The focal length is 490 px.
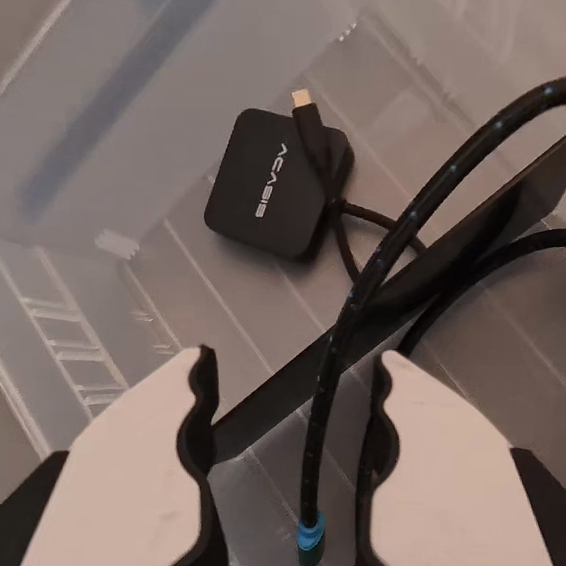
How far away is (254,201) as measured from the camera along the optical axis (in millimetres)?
251

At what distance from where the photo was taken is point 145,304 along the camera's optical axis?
0.285 metres

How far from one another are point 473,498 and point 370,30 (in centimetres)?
24.0

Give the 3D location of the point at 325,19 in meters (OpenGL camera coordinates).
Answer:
(0.020, 0.114, -0.255)

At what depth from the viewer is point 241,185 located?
254 mm

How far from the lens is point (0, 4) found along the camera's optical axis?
365 millimetres

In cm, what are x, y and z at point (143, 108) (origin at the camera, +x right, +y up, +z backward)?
(-5.9, 6.9, -23.4)

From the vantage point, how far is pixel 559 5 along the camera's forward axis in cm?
14.9

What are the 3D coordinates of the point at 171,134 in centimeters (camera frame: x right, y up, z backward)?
(-5.2, 6.4, -25.2)

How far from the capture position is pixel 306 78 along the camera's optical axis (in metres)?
0.271

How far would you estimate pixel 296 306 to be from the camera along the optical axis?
0.250 meters

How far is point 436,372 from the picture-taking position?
21.8 centimetres

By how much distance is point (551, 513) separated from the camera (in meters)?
0.071
